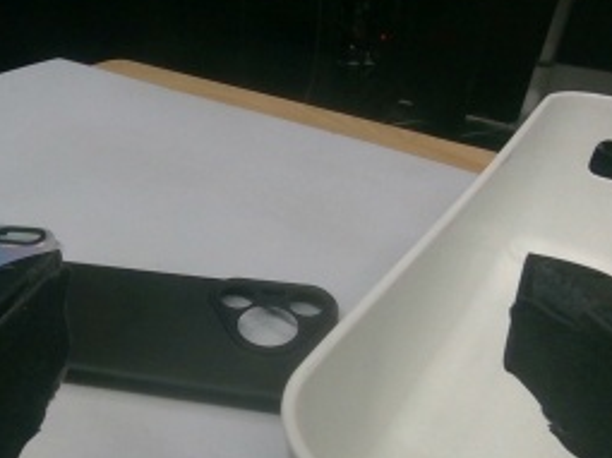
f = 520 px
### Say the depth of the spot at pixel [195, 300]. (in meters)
0.258 m

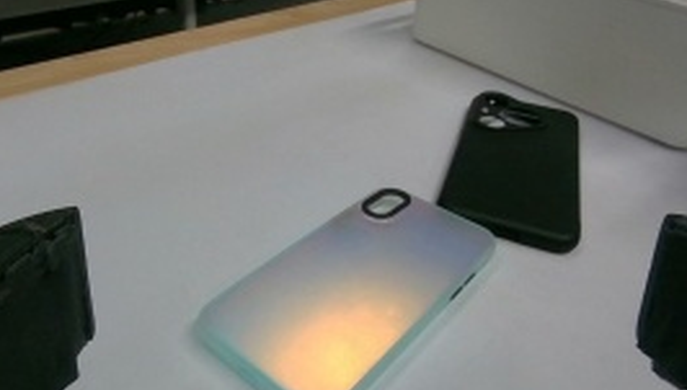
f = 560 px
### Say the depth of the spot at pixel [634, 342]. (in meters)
0.256 m

